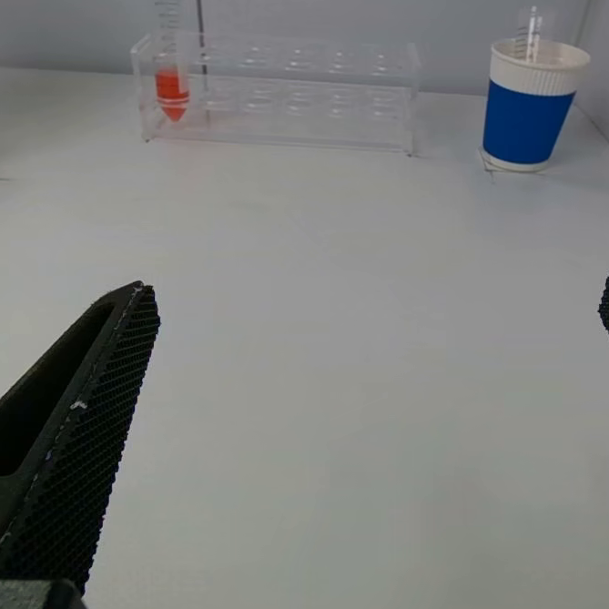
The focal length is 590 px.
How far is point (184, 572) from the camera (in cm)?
21.7
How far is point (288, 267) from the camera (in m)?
0.375
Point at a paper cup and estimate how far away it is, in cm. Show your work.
Pixel: (533, 86)
Opposite edges: (529, 170), (541, 42)
Size in the image = √((541 - 529)² + (170 - 42)²) = 129 px
Actual size ≈ 10.7 cm
Depth = focal length × actual size / size in the image = 590 × 10.7 / 129 = 48.9 cm
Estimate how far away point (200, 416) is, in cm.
27.6
